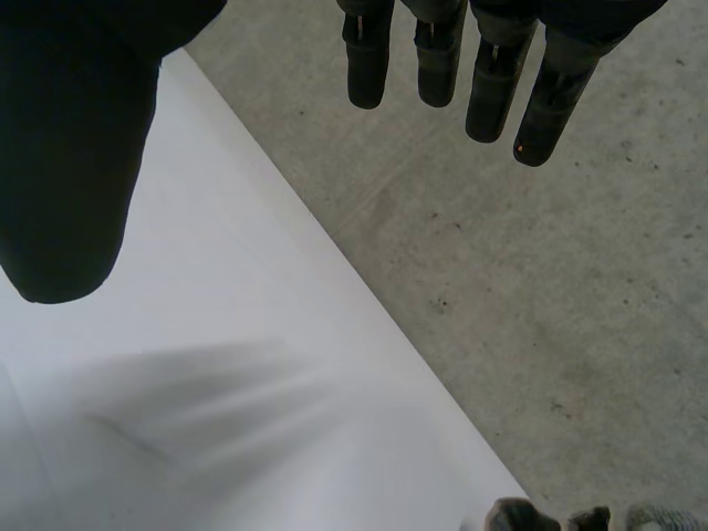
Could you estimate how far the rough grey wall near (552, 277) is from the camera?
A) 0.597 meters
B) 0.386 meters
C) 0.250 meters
A) 0.597 meters
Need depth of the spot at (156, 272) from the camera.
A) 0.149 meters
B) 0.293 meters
B) 0.293 meters
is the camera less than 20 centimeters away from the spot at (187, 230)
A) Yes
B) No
B) No
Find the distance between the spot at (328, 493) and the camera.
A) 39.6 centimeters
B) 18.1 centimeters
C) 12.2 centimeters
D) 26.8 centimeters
D) 26.8 centimeters
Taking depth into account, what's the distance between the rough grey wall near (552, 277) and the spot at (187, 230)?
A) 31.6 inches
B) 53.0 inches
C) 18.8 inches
C) 18.8 inches
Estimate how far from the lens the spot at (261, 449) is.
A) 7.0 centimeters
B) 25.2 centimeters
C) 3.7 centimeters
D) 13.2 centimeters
B) 25.2 centimeters
